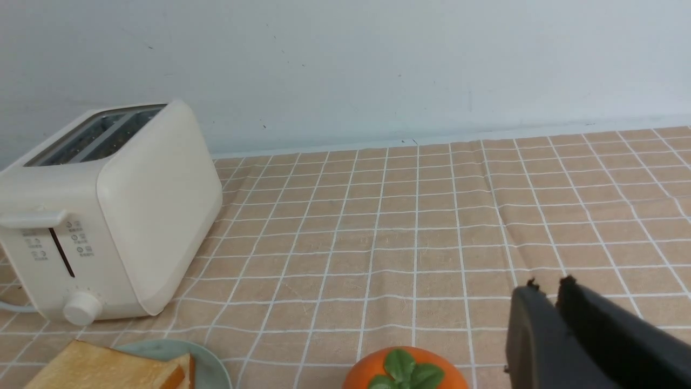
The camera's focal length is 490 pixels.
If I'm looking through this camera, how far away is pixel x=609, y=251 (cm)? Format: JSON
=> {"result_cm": 48.6}
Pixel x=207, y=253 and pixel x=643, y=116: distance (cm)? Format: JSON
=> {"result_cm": 65.6}
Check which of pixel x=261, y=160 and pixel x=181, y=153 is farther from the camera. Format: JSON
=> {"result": "pixel x=261, y=160"}
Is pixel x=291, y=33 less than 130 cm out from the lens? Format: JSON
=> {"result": true}
